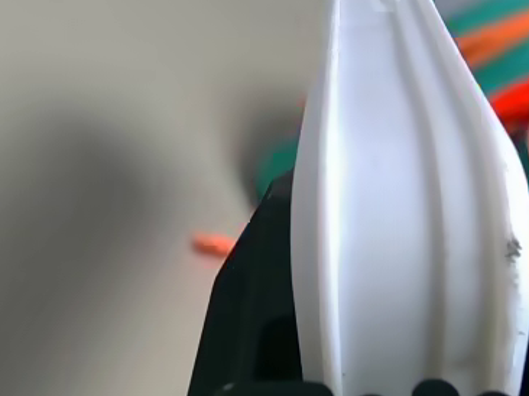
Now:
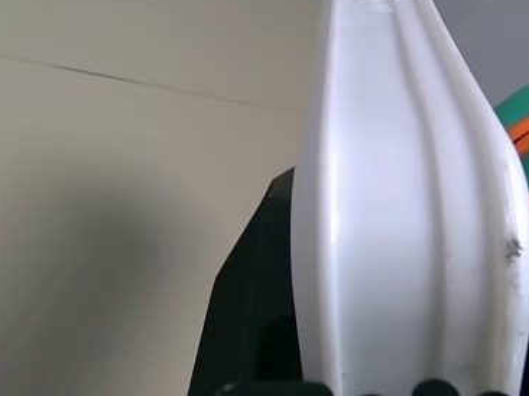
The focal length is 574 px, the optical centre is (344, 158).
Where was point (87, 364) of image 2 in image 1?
[6, 221]
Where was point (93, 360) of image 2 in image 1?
[13, 217]
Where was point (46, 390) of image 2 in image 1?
out of view
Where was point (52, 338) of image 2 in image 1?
out of view
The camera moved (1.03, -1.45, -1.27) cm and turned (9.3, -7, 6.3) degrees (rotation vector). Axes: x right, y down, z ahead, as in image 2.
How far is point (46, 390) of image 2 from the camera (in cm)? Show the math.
In image 1: out of view, so can't triangulate
Depth ≈ 24.0 cm
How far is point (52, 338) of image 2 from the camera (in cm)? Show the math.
In image 1: out of view, so can't triangulate
Depth ≈ 25.8 cm
